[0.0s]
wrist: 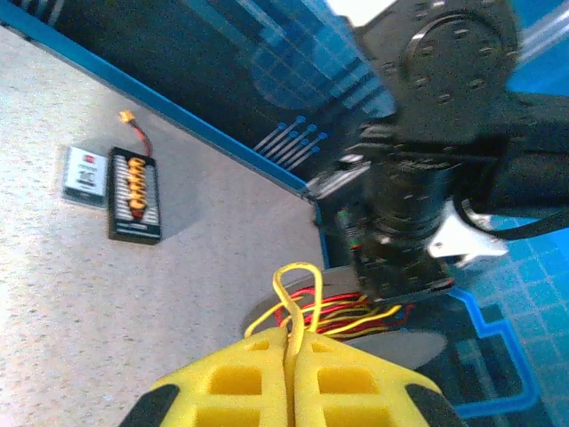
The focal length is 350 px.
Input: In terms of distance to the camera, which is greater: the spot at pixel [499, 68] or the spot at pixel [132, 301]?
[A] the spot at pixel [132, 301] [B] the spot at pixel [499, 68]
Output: A
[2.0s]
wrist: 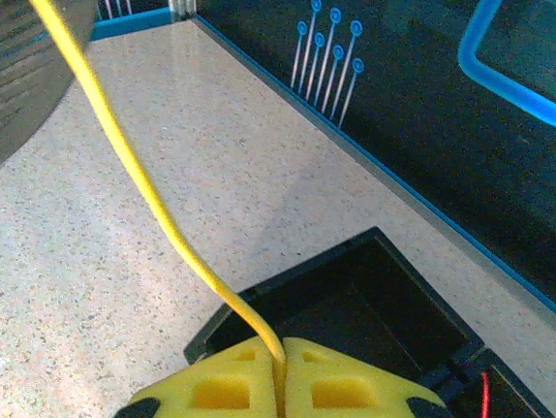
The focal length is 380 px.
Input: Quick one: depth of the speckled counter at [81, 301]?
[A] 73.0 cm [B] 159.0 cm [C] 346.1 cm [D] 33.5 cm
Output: D
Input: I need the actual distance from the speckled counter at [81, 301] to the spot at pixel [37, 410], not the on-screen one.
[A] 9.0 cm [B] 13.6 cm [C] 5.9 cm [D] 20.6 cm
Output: A
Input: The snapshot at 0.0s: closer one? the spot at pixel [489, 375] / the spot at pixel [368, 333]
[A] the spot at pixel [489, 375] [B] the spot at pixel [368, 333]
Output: B
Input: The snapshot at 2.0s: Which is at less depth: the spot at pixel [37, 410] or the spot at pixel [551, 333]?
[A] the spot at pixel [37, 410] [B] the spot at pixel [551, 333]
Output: A
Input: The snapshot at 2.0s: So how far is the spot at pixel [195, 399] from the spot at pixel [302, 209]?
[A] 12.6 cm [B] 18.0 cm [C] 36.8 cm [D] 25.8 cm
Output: C
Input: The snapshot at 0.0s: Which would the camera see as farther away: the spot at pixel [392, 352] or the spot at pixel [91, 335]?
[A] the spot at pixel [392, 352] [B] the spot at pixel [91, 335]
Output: B
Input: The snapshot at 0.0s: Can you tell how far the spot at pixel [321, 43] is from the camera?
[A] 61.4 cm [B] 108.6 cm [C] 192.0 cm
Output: A
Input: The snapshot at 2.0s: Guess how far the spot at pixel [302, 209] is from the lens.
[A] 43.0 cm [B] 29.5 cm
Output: A
